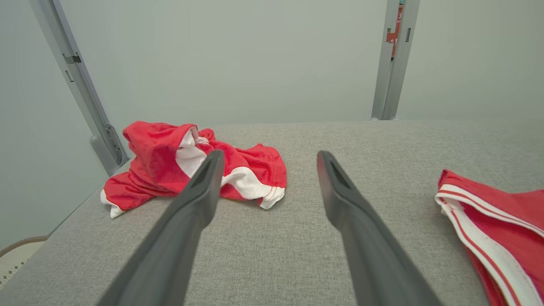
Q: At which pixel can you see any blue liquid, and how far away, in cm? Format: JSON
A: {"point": null, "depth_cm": null}
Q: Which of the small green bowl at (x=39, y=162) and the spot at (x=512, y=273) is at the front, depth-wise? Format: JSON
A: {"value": null}
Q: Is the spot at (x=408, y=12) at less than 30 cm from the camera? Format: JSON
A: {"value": false}
